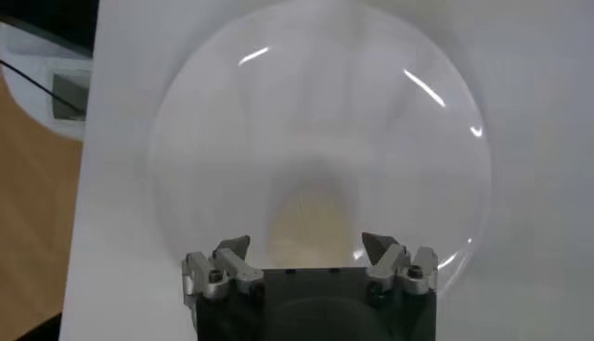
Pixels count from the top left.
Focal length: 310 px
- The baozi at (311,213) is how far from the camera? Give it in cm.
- 30.3 centimeters
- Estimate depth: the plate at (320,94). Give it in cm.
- 30.6 centimeters
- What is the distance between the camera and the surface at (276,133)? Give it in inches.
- 12.0 inches
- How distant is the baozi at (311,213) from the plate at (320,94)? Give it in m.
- 0.120 meters
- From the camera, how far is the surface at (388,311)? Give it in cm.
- 13.8 centimeters
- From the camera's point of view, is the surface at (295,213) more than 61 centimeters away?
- no
